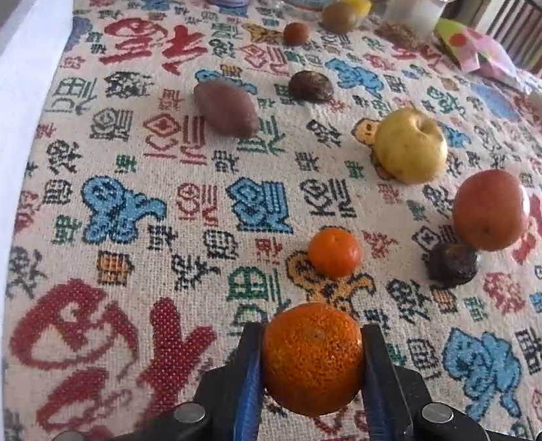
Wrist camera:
Operator: Need depth of the patterned tablecloth at pixel [157, 218] from the camera. Answer in millimeters. A rough figure will do. Format: JSON
Robot: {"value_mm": 262}
Operator: hey which is further back, the plastic jar at pixel [420, 4] or the red apple at pixel [489, 211]
Format: JSON
Robot: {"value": "plastic jar"}
Operator: Need the farther of the kiwi at pixel [339, 15] and the yellow apple at pixel [410, 145] from the camera. Format: JSON
Robot: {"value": "kiwi"}
Operator: How far away from the viewer does the snack bag at pixel [476, 50] sit in millimeters? A rough figure will do. Format: JSON
Robot: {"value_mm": 560}
